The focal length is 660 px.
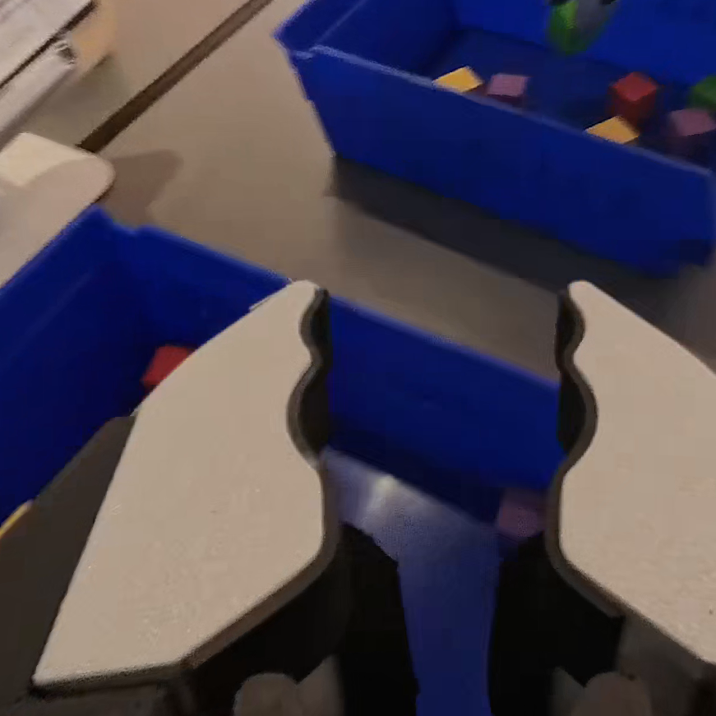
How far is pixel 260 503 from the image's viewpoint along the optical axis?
8.1 cm

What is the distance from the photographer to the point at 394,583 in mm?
326

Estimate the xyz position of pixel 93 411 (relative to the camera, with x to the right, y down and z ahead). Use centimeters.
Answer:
(-14.6, 2.9, 40.0)

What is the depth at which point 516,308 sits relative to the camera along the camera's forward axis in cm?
39.8

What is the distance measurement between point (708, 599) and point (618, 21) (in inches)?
20.38

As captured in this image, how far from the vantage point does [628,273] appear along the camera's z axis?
396 millimetres

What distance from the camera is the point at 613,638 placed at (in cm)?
6.6

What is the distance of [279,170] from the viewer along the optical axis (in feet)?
1.647

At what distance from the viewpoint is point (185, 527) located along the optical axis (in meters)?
0.080

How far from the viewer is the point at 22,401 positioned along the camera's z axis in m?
0.363

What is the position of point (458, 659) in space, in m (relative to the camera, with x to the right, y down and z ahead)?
(0.047, 0.138, 0.304)

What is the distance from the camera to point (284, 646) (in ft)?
0.236

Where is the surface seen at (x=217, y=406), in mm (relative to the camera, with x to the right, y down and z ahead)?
(-19, 7, 98)
